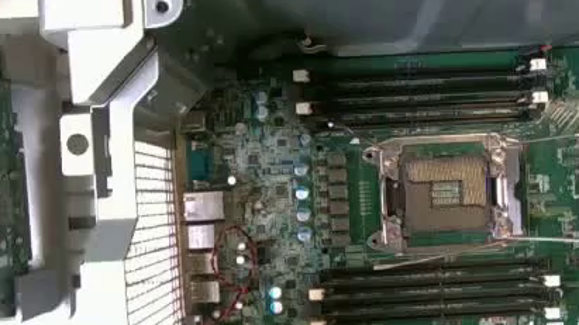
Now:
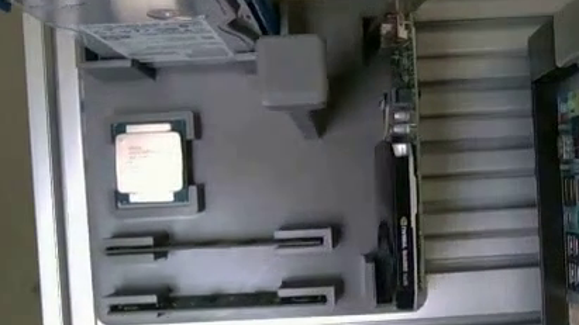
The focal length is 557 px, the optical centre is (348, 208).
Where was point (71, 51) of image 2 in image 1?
out of view
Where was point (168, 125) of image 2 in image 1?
out of view
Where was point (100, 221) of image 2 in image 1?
out of view
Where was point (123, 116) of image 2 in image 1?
out of view
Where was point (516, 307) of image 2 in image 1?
hidden
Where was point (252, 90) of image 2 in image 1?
out of view
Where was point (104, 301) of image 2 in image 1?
out of view
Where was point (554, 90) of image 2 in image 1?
hidden
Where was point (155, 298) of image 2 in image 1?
out of view
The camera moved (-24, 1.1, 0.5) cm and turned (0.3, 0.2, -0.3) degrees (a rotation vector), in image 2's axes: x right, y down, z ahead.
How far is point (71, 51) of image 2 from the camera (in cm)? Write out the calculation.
In image 1: out of view, so can't triangulate
Estimated depth ≈ 36.7 cm
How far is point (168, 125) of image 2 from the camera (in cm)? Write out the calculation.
In image 1: out of view, so can't triangulate
Estimated depth ≈ 34.8 cm
